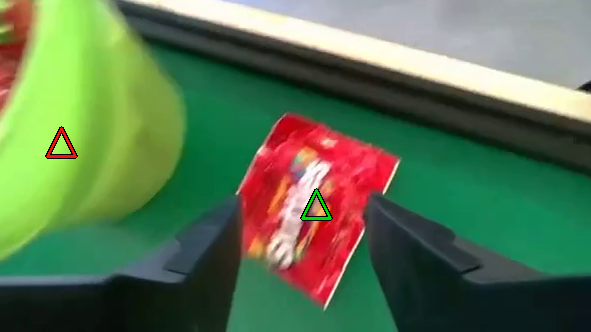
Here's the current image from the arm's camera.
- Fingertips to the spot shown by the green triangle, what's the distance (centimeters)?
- 6.4 centimetres.
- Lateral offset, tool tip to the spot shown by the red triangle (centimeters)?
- Left 7.8 centimetres.
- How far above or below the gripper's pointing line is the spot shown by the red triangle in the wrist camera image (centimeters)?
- Up 2.4 centimetres.
